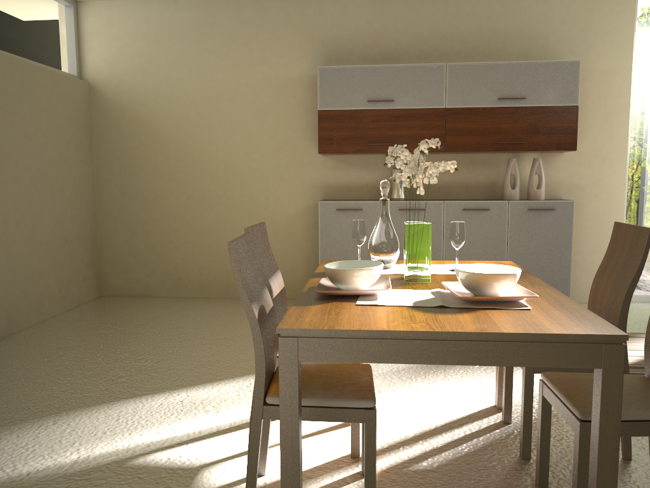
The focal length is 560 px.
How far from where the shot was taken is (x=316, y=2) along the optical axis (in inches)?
213

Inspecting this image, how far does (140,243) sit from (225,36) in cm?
226

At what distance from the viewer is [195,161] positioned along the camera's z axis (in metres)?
5.69

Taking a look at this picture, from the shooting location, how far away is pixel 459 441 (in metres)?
2.64

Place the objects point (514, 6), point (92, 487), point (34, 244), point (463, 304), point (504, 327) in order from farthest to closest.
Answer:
point (514, 6)
point (34, 244)
point (92, 487)
point (463, 304)
point (504, 327)

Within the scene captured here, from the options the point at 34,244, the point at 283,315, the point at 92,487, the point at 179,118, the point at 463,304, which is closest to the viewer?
the point at 463,304

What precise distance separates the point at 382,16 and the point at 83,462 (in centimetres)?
454

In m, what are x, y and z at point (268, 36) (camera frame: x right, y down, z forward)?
(-0.55, -2.02, 5.48)

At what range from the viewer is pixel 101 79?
5.68 m

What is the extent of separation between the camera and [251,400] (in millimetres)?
3144

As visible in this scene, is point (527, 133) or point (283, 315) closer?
point (283, 315)

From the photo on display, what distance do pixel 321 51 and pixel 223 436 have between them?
3.93 metres

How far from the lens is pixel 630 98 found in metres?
5.23

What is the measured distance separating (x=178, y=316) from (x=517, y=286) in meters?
3.63

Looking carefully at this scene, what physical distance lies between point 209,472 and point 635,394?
1.68 m

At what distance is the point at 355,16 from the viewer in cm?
538

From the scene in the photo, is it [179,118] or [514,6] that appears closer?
[514,6]

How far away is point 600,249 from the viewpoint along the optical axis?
5416 millimetres

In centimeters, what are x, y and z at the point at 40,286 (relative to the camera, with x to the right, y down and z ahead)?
(-247, 37, 489)

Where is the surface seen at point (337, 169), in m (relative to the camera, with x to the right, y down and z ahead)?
(0.12, -0.74, 5.56)

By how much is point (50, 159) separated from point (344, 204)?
8.75ft

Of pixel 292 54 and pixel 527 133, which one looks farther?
pixel 292 54

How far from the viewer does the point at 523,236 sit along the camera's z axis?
5.14 metres
